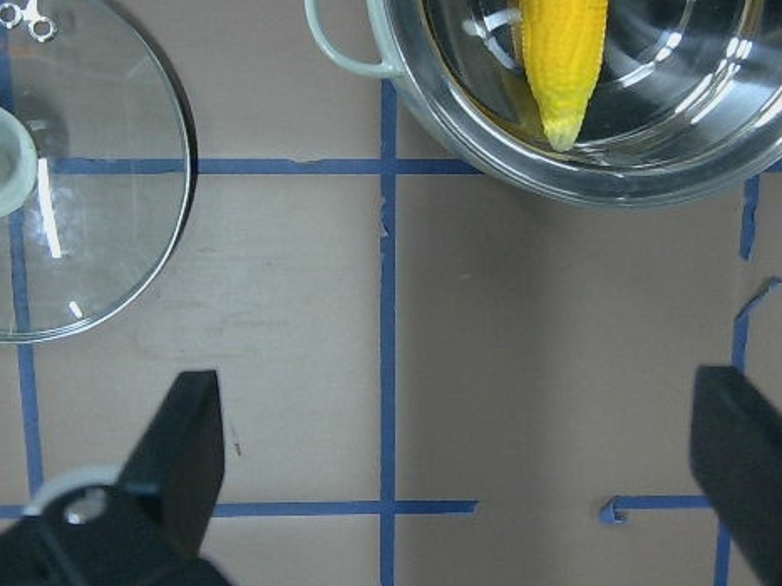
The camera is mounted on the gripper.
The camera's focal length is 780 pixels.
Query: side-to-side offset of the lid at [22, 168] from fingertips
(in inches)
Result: left by 9.4
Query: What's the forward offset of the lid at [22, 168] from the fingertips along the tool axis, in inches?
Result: 11.9
